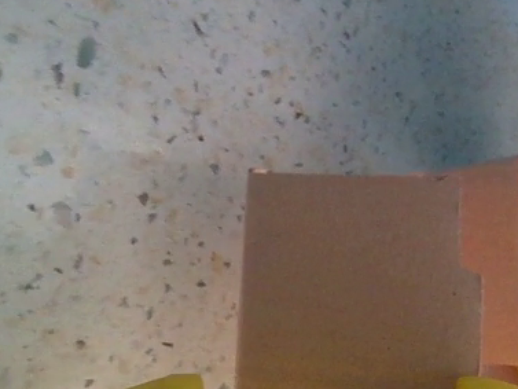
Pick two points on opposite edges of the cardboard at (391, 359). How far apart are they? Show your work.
True size ~ 4.1 cm
Endpoints: (238, 352), (478, 363)
Size in the image = sqrt((478 - 238)**2 + (363 - 352)**2) = 240 px
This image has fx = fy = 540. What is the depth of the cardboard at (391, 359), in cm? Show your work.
Depth = focal length * true size / size in the image = 540 * 4.1 / 240 = 9.2 cm
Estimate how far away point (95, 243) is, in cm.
10.0
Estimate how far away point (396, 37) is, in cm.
18.1
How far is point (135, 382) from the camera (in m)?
0.11
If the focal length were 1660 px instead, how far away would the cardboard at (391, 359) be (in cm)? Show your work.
Depth = focal length * true size / size in the image = 1660 * 4.1 / 240 = 28.4 cm
